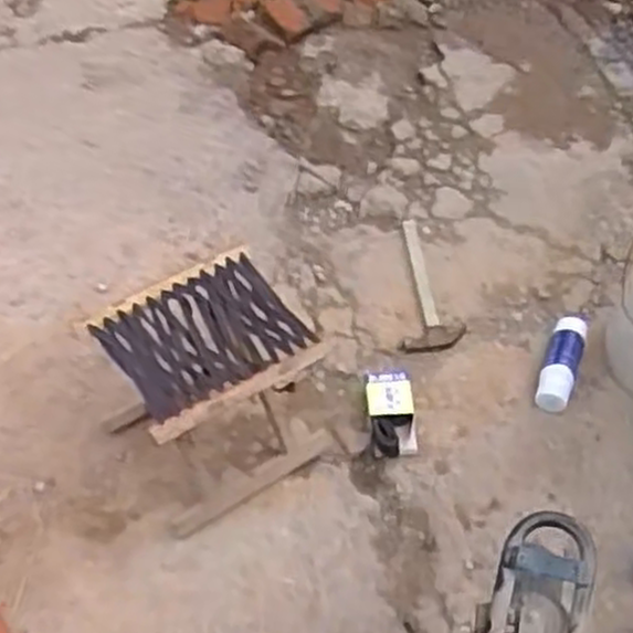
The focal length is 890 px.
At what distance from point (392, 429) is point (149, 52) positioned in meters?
1.303

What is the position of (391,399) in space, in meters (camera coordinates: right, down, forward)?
(0.129, 0.142, 1.510)

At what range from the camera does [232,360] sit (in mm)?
1287

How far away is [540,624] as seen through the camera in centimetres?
73.2

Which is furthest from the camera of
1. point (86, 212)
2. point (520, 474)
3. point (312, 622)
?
point (86, 212)

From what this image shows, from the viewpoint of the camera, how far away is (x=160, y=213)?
1.895 metres

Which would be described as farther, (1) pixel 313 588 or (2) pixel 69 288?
(2) pixel 69 288

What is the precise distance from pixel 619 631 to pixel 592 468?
0.936 ft

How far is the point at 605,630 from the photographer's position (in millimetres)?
1319

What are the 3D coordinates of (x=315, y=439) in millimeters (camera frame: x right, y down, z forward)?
(-1, 209, 1503)

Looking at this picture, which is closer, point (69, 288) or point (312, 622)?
point (312, 622)

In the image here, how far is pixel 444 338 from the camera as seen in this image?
5.362 ft

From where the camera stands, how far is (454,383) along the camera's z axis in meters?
1.576

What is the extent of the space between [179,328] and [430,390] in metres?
0.496

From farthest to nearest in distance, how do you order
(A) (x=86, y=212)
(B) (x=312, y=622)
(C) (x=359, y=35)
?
(C) (x=359, y=35), (A) (x=86, y=212), (B) (x=312, y=622)

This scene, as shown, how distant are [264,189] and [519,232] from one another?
1.788 feet

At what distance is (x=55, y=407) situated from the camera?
5.078ft

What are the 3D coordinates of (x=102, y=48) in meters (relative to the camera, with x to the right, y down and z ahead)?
(-0.561, -0.704, 2.383)

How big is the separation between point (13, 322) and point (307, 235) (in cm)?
59.8

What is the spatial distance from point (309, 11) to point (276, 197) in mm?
734

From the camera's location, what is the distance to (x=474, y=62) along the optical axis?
222.4 cm

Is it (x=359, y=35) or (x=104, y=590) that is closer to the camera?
(x=104, y=590)

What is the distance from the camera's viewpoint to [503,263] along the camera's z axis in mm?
1805
